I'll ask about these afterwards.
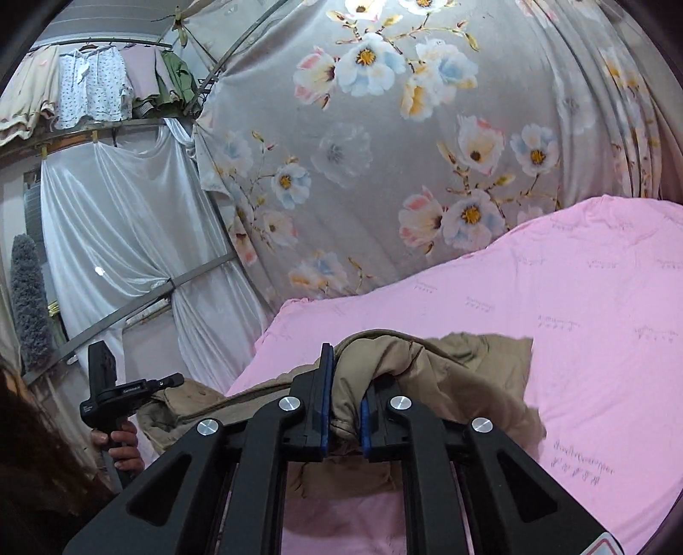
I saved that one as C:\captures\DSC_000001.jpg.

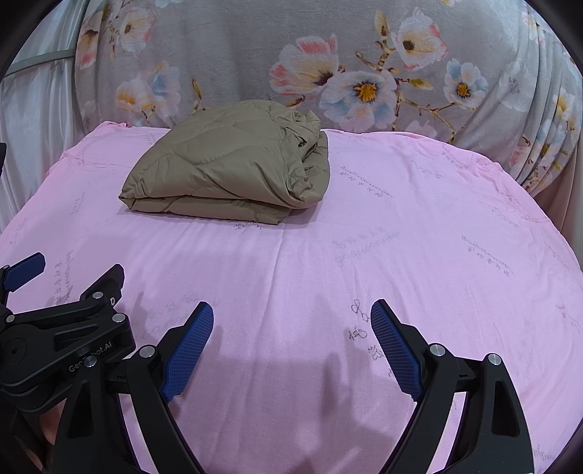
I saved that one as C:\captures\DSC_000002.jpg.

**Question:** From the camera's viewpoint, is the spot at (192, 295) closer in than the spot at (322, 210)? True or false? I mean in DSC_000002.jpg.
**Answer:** True.

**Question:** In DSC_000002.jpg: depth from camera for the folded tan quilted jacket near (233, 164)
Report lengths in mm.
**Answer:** 219

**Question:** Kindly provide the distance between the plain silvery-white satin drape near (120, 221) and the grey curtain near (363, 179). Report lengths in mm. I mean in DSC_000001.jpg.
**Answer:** 864

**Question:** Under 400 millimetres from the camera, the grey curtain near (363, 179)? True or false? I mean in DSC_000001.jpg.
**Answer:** False.

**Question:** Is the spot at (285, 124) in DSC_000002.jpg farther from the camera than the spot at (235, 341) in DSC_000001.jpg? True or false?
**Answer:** False.

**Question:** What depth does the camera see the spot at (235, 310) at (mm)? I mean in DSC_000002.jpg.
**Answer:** 161

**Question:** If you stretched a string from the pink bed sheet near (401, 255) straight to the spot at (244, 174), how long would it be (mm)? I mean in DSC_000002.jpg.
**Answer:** 182

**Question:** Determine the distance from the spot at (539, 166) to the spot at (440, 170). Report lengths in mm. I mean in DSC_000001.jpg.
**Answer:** 334

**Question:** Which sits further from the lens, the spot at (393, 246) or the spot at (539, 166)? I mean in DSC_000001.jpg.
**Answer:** spot at (393, 246)

